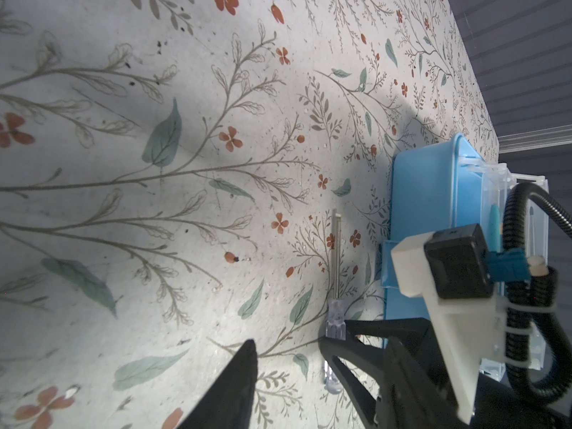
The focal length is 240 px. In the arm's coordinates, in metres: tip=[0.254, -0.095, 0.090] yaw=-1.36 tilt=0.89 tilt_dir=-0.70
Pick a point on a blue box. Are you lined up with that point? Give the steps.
Blue box: pixel (433, 193)
Spot straight below the gripper: (228, 305)
Error right in the image ≈ 0.190 m
Error up in the image ≈ 0.076 m
Image right, in the arm's axes = (cos(yaw), sin(yaw)) = (cos(-1.36), sin(-1.36)) = (0.209, -0.978)
Image up, in the arm's axes = (-sin(yaw), cos(yaw)) = (0.978, 0.209)
Move = error right × image right + error up × image up = 0.190 × (0.209, -0.978) + 0.076 × (0.978, 0.209) = (0.114, -0.170) m
New position = tip + move = (0.254, -0.095) + (0.114, -0.170) = (0.368, -0.265) m
Distance to move = √(0.114² + (-0.170)²) = 0.205 m
Lined up (within 0.02 m)? 0.205 ≥ 0.02, so no
